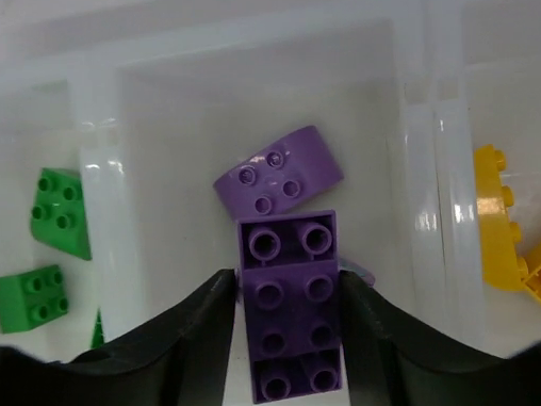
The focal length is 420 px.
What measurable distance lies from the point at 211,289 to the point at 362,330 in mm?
46

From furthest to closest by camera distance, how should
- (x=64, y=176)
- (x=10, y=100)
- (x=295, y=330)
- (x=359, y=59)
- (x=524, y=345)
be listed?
(x=64, y=176) → (x=524, y=345) → (x=10, y=100) → (x=359, y=59) → (x=295, y=330)

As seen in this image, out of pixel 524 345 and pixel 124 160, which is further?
pixel 524 345

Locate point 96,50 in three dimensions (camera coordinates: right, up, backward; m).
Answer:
(-0.065, 0.057, -0.161)

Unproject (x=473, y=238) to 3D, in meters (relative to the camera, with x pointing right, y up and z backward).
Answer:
(0.066, -0.011, -0.134)

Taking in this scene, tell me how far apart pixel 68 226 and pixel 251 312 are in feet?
0.46

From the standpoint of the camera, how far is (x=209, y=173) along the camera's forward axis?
0.733ft

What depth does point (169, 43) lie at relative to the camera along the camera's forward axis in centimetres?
15.5

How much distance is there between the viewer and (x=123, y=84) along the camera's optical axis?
0.524 feet

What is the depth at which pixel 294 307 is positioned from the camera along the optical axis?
13.4 cm

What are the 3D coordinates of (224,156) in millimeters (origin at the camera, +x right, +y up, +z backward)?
(-25, 25, -228)

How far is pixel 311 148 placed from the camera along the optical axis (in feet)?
0.67

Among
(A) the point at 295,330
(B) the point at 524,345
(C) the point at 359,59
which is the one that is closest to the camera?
(A) the point at 295,330

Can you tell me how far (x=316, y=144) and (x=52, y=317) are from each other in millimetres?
179

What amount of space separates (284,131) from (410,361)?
0.550 ft

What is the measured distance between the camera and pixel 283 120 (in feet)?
0.72

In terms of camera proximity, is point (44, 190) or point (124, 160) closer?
point (124, 160)

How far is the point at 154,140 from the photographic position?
6.80 inches

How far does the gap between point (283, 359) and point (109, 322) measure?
2.89 inches

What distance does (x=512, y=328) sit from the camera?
0.20m

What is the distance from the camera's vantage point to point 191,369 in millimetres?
89

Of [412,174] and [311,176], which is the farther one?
[311,176]
